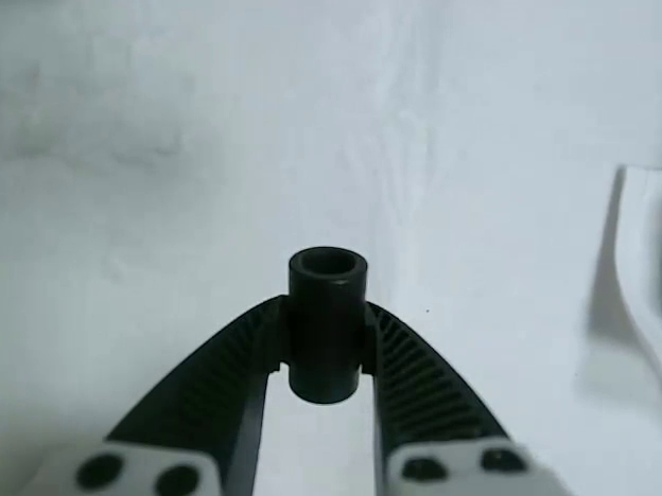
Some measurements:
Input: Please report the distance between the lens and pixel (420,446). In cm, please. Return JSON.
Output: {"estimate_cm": 8.2}
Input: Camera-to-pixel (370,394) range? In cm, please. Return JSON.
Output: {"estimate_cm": 24.0}
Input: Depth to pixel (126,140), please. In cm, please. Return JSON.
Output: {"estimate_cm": 22.1}
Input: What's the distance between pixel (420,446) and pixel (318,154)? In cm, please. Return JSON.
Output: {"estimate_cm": 16.7}
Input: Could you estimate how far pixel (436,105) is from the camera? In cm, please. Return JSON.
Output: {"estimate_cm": 22.8}
